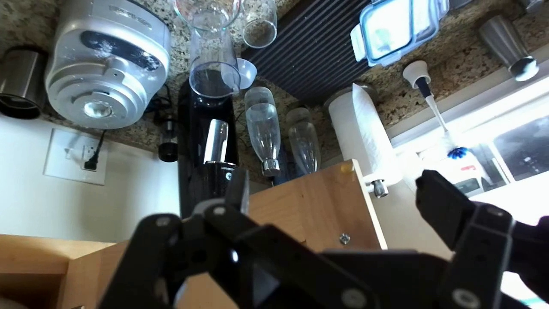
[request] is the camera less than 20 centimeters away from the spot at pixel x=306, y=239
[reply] no
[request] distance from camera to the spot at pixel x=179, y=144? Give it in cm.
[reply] Roughly 81.7 centimeters from the viewpoint.
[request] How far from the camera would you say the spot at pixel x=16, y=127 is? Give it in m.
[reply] Approximately 0.688 meters.
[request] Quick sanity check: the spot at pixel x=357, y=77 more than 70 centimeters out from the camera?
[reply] yes
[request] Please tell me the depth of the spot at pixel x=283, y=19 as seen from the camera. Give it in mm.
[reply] Looks like 734 millimeters.
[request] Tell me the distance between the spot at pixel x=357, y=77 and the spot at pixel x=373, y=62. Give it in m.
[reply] Close to 0.111 meters.
